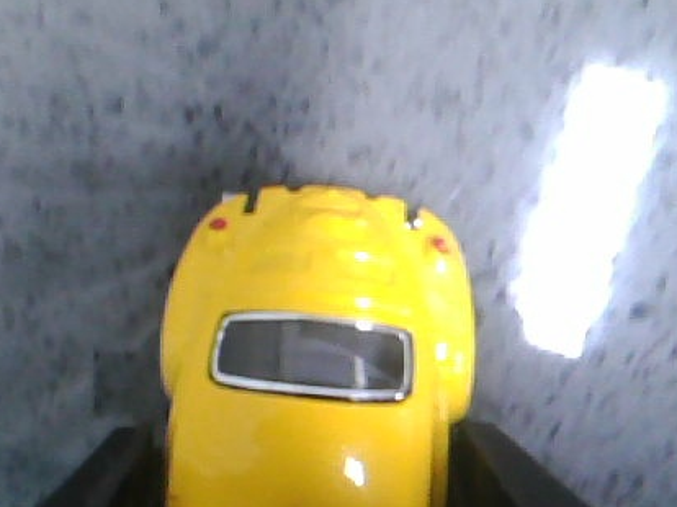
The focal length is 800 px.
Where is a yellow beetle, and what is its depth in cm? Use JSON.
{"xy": [319, 342], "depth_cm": 10.3}
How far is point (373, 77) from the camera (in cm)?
12.9
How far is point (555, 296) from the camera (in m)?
0.132
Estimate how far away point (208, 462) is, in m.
0.102
